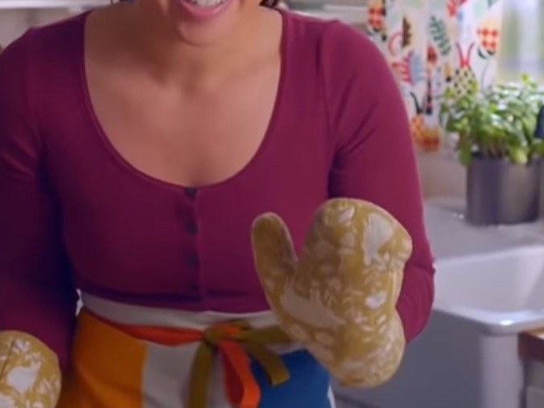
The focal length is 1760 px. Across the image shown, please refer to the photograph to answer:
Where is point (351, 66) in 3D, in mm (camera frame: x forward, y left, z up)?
(1725, -78, 135)

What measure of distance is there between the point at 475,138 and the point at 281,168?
179 cm

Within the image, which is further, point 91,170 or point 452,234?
point 452,234

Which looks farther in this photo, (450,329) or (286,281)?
(450,329)

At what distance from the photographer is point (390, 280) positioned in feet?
4.74

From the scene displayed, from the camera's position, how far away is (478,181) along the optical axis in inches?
135

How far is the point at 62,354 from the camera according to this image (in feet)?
5.72

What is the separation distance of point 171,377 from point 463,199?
6.63 feet

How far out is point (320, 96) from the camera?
1708mm

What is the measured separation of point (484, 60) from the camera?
11.7ft

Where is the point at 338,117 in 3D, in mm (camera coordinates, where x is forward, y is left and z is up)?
(1710, -65, 84)

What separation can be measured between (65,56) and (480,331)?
105 cm

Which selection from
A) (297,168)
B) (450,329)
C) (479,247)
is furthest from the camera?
(479,247)

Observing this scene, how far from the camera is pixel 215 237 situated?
5.52 feet

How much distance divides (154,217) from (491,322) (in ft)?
3.28

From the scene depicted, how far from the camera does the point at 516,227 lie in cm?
341

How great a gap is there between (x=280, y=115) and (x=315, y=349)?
0.95ft

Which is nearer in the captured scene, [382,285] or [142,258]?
[382,285]

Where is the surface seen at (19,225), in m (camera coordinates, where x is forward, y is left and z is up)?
(1.72, 0.25, -0.02)

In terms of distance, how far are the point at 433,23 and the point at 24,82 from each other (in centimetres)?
199

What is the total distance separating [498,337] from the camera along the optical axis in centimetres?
257

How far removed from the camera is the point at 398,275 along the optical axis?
1456 mm

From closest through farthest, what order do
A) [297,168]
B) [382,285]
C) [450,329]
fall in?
[382,285] < [297,168] < [450,329]
